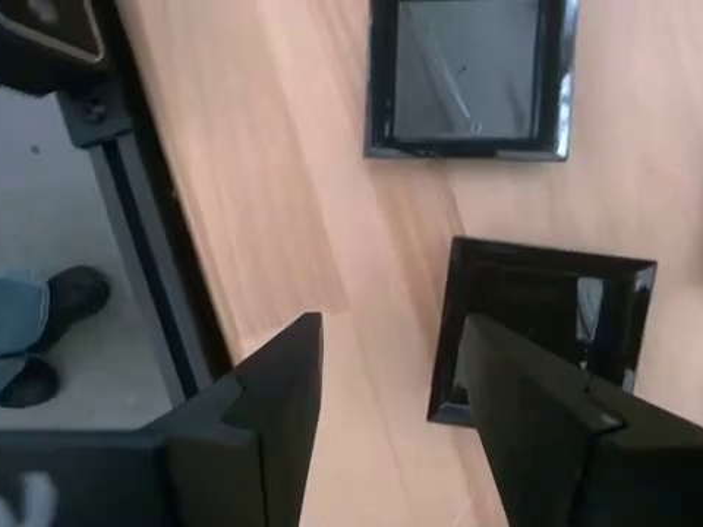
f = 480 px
In the real scene, the surface at [700, 142] and the surface at [311, 199] are separated by 13.0 cm, point to point.
The surface at [331, 360] is at a depth of 17.6 cm.
The estimated depth of the surface at [637, 211] from the camera is 15.7 cm.
The estimated depth of the surface at [517, 193] from the camera is 16.2 cm.
Measured from the camera, the surface at [311, 199] is 17.2 cm away.
The Euclidean distance from the surface at [57, 356] to the surface at [544, 357] measures 125.3 cm.
Of the surface at [700, 142] and the surface at [544, 357], the more distant from the viewpoint is the surface at [700, 142].
Seen from the camera, the surface at [57, 356] lies at a depth of 109.4 cm.
